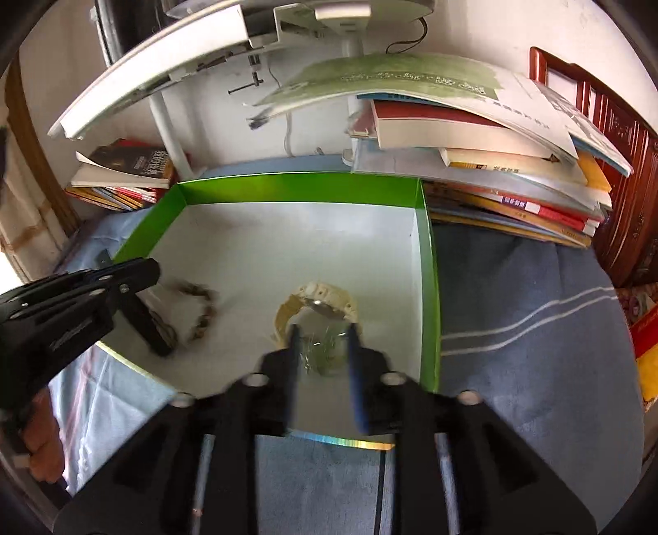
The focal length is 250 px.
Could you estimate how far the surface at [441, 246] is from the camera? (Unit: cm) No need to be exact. 23cm
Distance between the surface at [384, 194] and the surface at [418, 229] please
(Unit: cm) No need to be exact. 5cm
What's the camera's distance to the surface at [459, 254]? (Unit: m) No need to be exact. 0.22m
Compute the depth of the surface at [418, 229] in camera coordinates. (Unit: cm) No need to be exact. 20cm
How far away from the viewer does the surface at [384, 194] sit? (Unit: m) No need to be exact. 0.22m
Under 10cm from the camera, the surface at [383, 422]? yes
